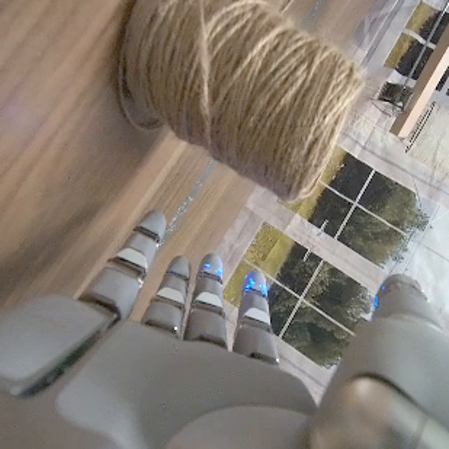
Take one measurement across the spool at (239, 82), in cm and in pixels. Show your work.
True size ≈ 10.3 cm
Edge pixels: (127, 25), (339, 133)
Size in the image = √((339 - 127)² + (133 - 25)²) = 238 px
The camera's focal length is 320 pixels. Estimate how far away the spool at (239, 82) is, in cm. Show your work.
Depth = focal length · true size / size in the image = 320 · 10.3 / 238 = 13.8 cm
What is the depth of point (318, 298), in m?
0.567
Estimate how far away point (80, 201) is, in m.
0.184
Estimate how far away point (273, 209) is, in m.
0.594
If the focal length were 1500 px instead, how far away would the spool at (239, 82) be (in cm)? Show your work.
Depth = focal length · true size / size in the image = 1500 · 10.3 / 238 = 64.9 cm
